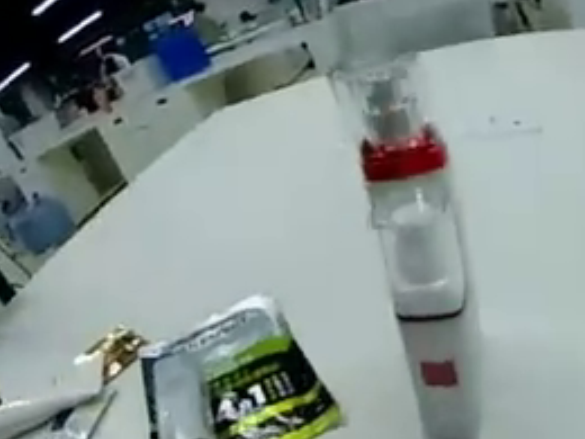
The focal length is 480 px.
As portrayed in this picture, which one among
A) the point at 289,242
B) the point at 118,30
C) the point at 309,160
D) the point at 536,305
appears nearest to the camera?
the point at 536,305

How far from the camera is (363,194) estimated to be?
0.472 m

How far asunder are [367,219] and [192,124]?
251.5cm

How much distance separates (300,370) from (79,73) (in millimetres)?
5775

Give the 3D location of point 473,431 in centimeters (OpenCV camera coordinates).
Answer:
(8.7, 9.2, 19.2)

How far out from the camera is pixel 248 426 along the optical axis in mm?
249

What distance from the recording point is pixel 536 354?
22.7cm

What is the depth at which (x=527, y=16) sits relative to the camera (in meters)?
2.479

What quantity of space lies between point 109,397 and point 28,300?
1.184ft

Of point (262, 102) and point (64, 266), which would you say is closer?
point (64, 266)

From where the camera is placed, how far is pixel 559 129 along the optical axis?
45.5 centimetres

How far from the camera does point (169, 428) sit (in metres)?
0.229

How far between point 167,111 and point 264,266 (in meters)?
2.585

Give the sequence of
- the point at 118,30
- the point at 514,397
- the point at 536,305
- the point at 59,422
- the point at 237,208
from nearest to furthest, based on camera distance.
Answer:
the point at 514,397
the point at 536,305
the point at 59,422
the point at 237,208
the point at 118,30

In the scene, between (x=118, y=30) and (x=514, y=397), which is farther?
(x=118, y=30)

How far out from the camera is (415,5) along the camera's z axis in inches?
44.65

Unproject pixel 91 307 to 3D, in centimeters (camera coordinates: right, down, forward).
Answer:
(-22.3, 9.3, 48.5)

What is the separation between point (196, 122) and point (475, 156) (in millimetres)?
2477

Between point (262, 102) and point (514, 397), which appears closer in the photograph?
point (514, 397)

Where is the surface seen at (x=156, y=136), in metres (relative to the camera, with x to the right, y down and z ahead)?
(-0.844, -0.553, 2.908)

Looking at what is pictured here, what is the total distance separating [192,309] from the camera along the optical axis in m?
0.399

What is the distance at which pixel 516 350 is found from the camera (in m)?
0.236
